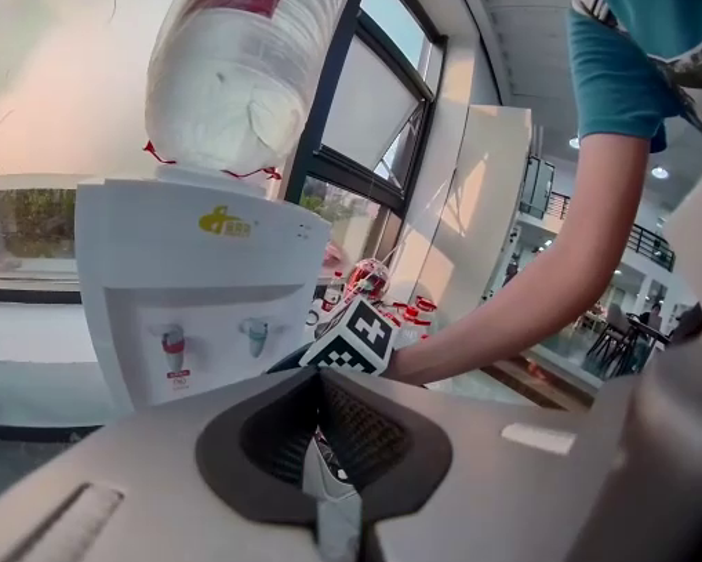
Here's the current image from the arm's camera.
I want to know how far the point at (268, 326) is from the camera. Use inches.
11.2
The point at (269, 319) vs the point at (359, 205), which is nearer the lens?
point at (269, 319)
Distance from camera: which is greater, the point at (251, 289) or the point at (317, 138)?
point at (317, 138)
distance camera the point at (446, 243)
Use inches.
51.1
What is the depth value of the point at (268, 108), in inches?
7.4
